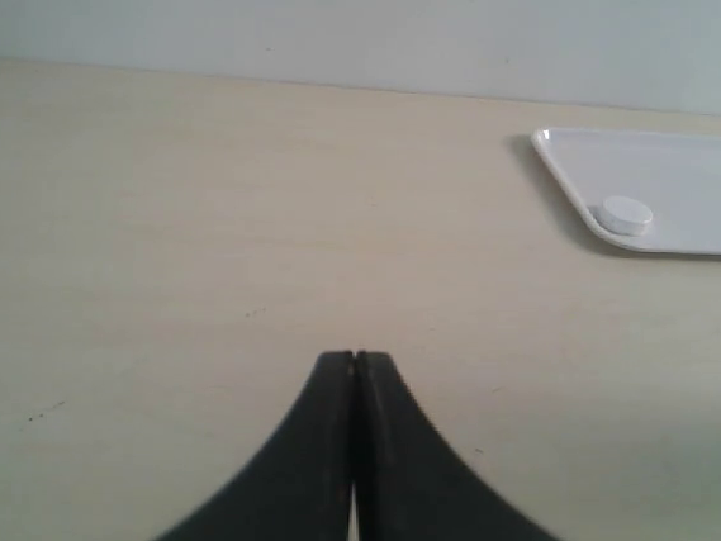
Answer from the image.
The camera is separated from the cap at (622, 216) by 49.1 centimeters.
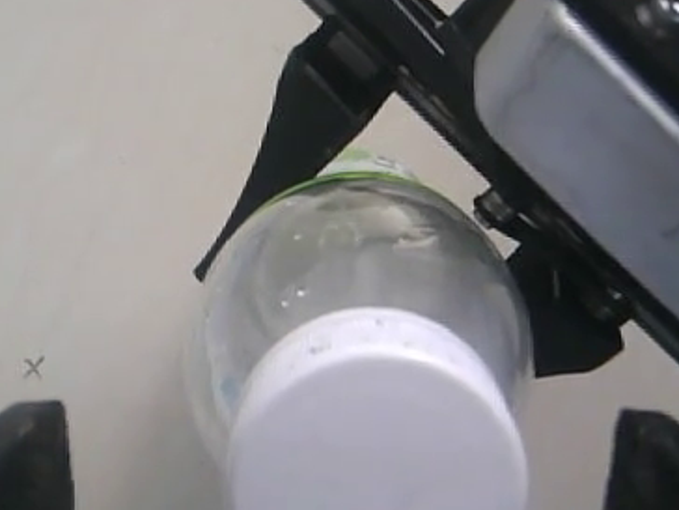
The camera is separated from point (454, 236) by 15.5 centimeters.
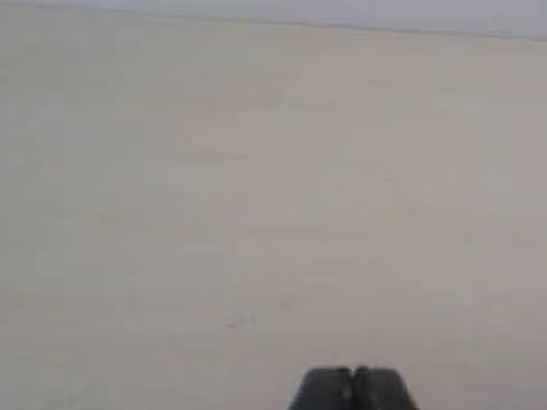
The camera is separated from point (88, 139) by 51.8 centimeters.
